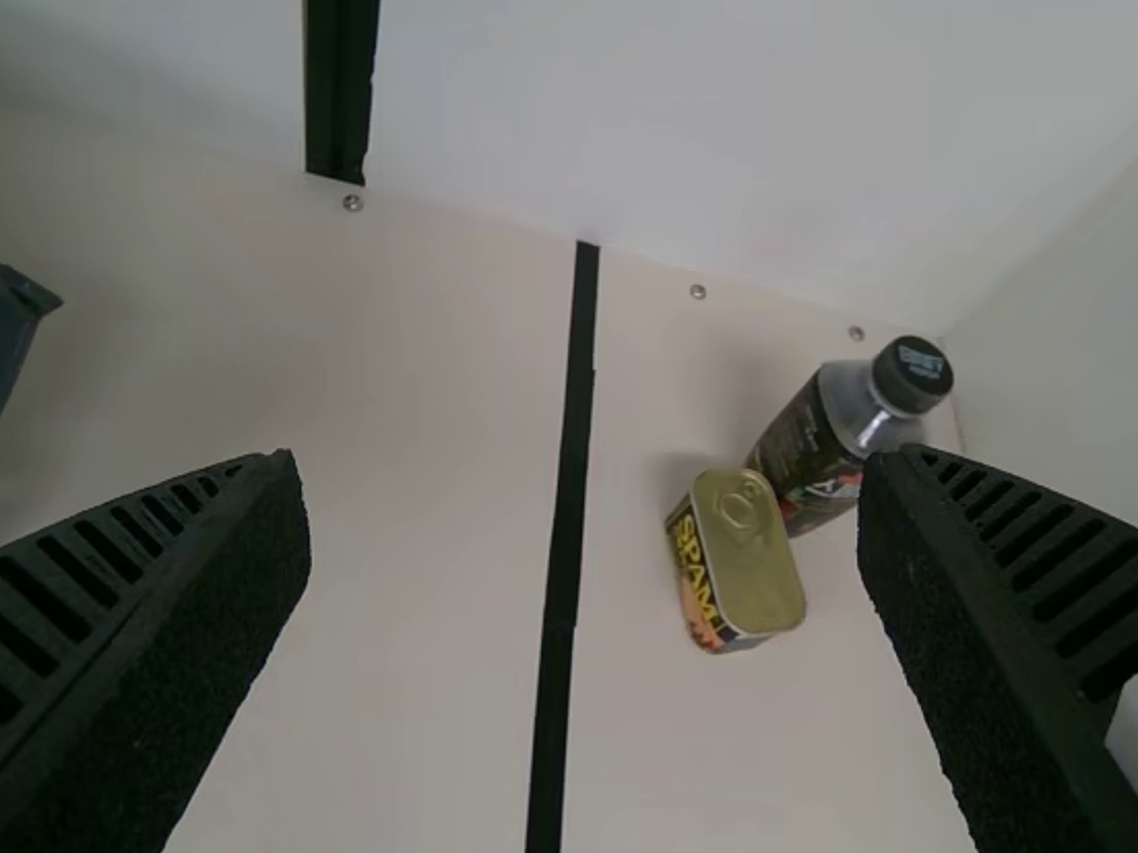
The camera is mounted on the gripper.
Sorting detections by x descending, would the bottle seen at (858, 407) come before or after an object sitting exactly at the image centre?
Before
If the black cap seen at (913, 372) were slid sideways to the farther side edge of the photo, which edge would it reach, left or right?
Left
